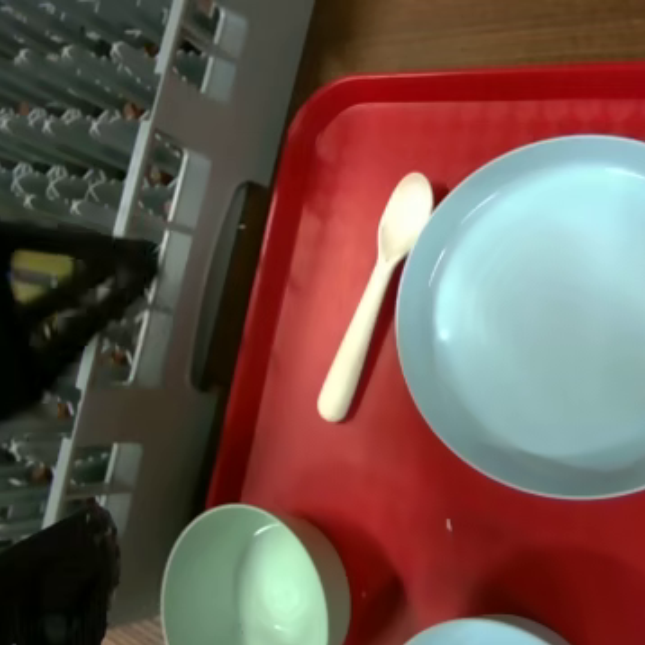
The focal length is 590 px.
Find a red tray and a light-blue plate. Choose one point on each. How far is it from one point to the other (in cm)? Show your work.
Red tray: pixel (458, 546), depth ~ 32.1 cm
Light-blue plate: pixel (586, 308), depth ~ 30.7 cm
Offset across the image ~ 14.6 cm
Depth offset = 32.1 - 30.7 = 1.4 cm
Straight-line distance = sqrt(offset across the image**2 + depth offset**2) = sqrt(14.6**2 + 1.4**2) = 14.7 cm
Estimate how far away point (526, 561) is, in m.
0.304
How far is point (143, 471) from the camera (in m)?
0.364
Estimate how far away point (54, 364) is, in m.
0.202
